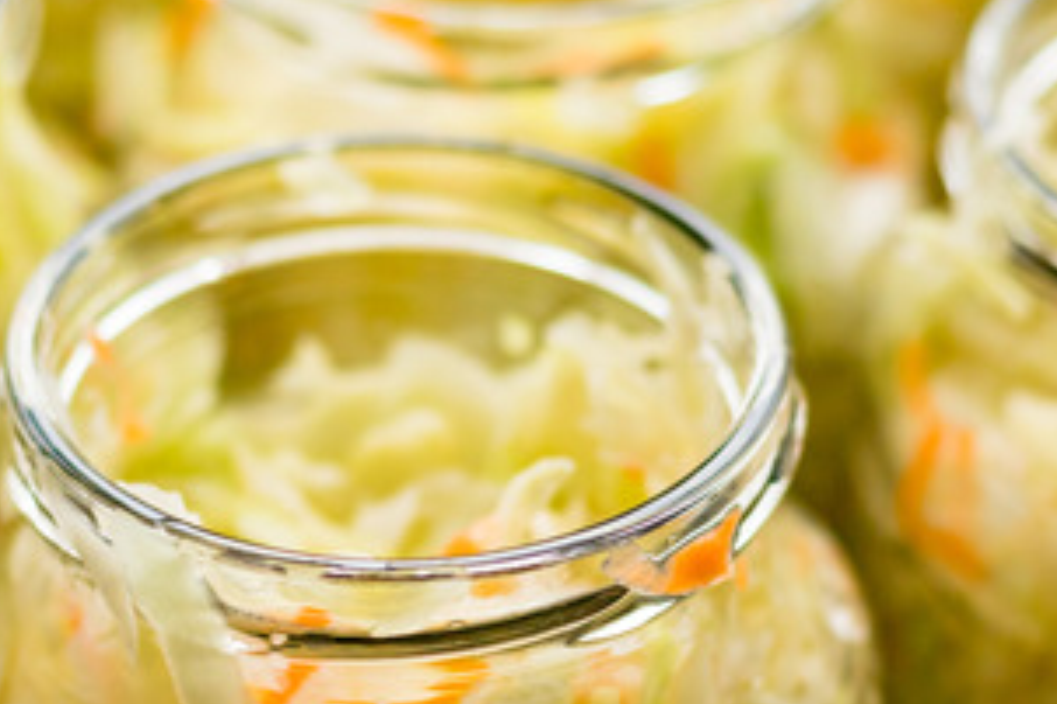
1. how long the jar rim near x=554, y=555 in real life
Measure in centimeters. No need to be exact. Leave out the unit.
8
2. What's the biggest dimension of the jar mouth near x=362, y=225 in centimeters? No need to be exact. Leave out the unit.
8
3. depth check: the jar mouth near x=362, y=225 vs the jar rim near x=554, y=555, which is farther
jar mouth
